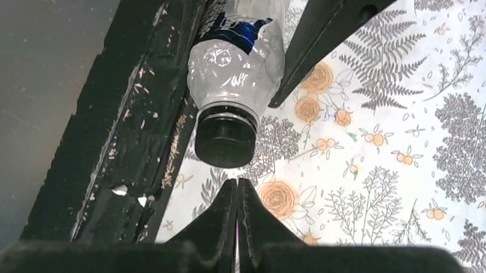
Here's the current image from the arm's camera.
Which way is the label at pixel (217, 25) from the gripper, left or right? left
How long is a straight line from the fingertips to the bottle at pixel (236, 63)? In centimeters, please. 6.1 centimetres
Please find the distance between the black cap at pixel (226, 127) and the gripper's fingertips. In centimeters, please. 2.8 centimetres
